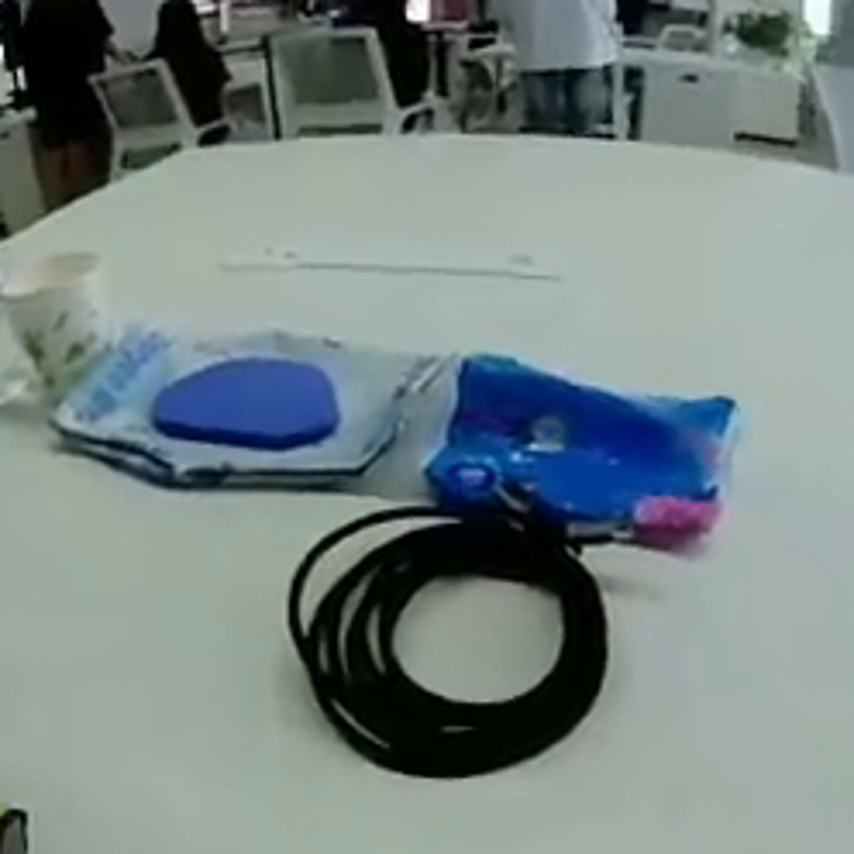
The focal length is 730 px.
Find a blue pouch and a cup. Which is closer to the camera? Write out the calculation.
Blue pouch: pixel (618, 463), depth ~ 32.1 cm
Cup: pixel (56, 308), depth ~ 37.6 cm
Depths: 32.1 < 37.6
Closer: blue pouch
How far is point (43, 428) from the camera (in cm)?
40.1
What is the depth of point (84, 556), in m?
0.306
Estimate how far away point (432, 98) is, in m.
2.517
